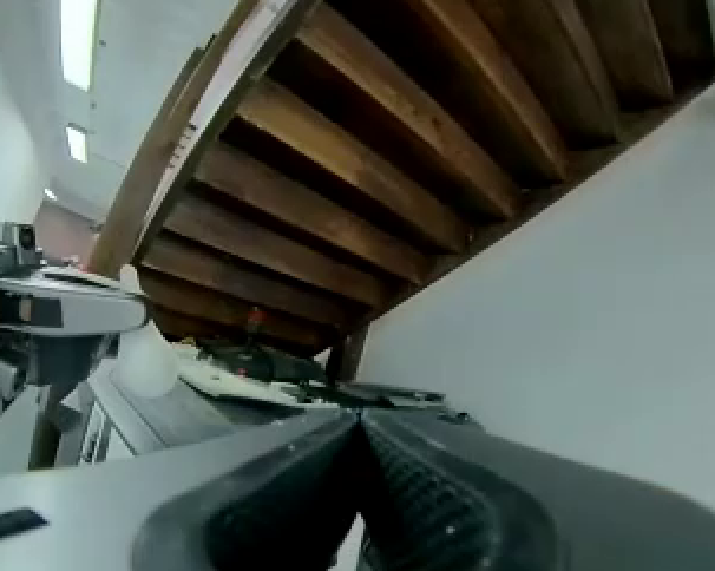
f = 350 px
Between the spot at pixel 484,362 and the spot at pixel 201,319, which is at greater depth?
the spot at pixel 201,319

Can you measure the spot at pixel 484,362 to the spot at pixel 501,187? Answer in meters.
0.74 m

in the picture how much farther away the spot at pixel 50,69 is than the spot at pixel 107,15
Answer in meters.
0.63 m

What's the camera's distance to the spot at pixel 119,267? Answer in meters.
1.36 m

Depth to the spot at pixel 501,187, please. Answer in meters.
1.38 m

How far does the camera sit from the spot at pixel 595,189? Answer in meters.
1.27 m

